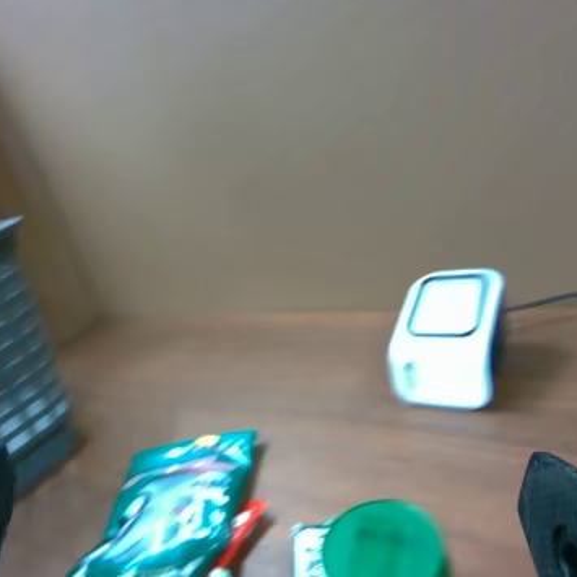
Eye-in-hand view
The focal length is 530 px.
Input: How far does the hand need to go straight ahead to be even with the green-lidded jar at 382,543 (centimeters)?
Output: About 12.2 cm along the axis.
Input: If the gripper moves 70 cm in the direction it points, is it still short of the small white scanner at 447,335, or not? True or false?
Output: False
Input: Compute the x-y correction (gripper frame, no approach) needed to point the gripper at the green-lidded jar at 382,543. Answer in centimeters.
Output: The sideways and vertical offset from the gripper's axis to the green-lidded jar at 382,543 is 5.9 cm to the right and 16.7 cm down.
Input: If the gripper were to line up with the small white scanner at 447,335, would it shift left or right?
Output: Hmm, right.
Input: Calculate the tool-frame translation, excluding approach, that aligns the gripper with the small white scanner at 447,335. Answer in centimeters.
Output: Move 16.2 cm to the right and 17.4 cm down.
